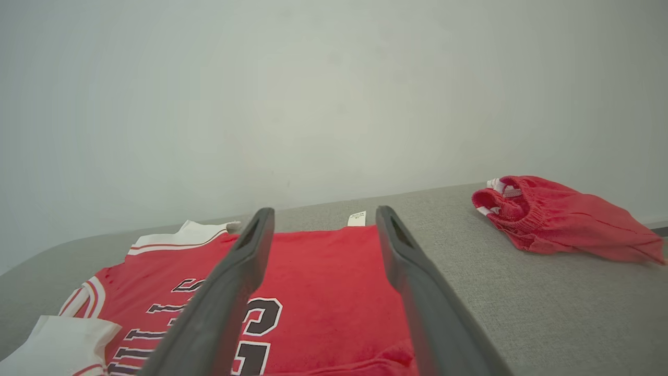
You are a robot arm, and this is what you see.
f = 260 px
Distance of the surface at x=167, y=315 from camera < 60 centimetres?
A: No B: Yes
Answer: B: Yes
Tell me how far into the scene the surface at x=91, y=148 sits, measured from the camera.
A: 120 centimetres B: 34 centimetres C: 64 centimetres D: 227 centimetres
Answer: C: 64 centimetres
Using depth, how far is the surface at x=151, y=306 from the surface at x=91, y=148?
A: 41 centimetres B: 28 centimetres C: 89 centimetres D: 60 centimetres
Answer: D: 60 centimetres
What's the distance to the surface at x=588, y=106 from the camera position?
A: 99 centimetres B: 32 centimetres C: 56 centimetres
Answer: C: 56 centimetres
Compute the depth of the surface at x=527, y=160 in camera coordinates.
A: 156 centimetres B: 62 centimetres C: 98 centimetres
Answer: B: 62 centimetres
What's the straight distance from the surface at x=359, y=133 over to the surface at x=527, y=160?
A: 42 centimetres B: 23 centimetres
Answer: A: 42 centimetres
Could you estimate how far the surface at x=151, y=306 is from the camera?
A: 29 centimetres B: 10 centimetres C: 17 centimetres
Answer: A: 29 centimetres
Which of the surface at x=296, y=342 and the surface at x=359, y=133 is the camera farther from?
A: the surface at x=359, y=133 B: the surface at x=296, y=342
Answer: A: the surface at x=359, y=133
